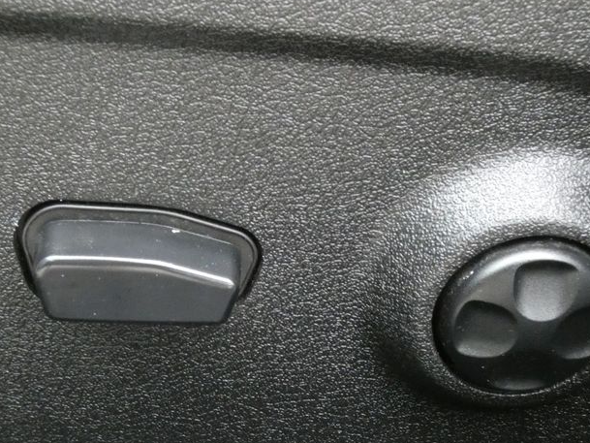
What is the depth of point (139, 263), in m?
0.26
